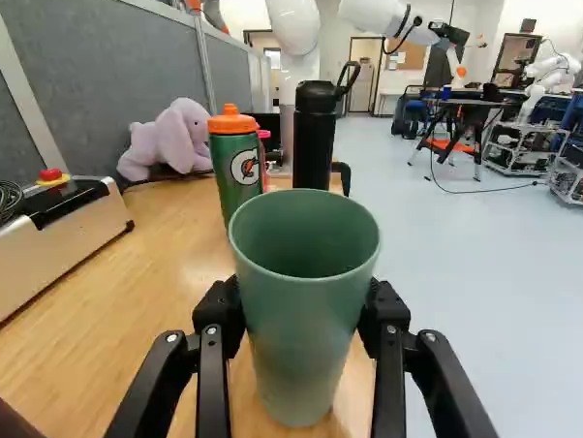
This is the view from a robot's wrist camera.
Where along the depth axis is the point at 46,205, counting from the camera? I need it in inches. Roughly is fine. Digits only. 13
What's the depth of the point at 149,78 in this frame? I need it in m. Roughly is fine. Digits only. 0.80
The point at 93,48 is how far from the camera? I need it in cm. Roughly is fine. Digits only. 60
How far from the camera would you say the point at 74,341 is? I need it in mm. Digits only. 260
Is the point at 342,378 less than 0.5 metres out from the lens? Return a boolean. True
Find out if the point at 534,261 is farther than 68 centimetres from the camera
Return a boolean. True
